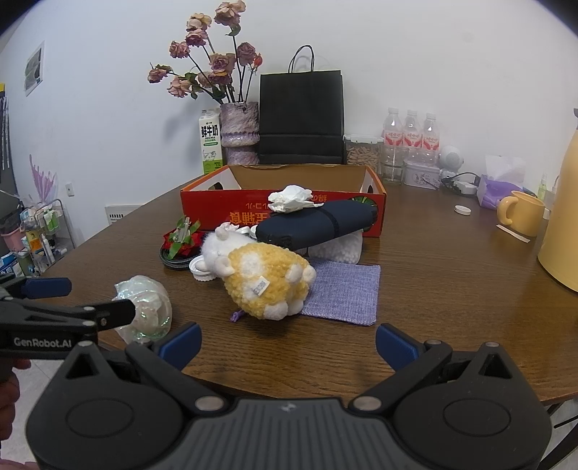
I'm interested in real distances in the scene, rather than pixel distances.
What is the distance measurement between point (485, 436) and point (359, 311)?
0.736 ft

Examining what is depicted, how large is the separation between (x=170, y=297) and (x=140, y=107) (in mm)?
1090

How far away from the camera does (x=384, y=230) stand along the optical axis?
0.434 metres

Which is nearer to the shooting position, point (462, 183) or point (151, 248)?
point (151, 248)

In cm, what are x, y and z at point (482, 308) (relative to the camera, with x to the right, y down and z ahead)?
(22.5, 5.5, 25.2)

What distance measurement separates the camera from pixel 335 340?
0.234m

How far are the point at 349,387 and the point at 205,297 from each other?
0.185 meters

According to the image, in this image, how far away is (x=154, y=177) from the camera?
3.536ft

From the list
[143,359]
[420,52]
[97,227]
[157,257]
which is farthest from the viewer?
[97,227]

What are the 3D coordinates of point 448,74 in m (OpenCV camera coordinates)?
(0.515, -0.606, 0.596)

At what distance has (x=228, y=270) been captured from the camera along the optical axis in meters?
0.189

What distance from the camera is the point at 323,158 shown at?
75.9 centimetres

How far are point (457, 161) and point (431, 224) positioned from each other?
0.419 meters

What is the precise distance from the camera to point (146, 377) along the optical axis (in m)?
0.067

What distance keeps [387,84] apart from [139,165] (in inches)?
42.96

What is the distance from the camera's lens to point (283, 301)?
0.196 metres

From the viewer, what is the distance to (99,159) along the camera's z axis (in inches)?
43.44

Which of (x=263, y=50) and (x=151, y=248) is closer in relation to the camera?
(x=151, y=248)

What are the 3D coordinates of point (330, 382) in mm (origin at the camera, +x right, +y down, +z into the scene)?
(32, 95, 195)

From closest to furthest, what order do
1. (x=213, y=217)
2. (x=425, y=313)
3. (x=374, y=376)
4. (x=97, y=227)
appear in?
(x=374, y=376) → (x=425, y=313) → (x=213, y=217) → (x=97, y=227)

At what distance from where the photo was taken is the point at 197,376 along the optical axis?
20.0cm

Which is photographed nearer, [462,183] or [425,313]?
[425,313]

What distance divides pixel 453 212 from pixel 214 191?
1.656 ft
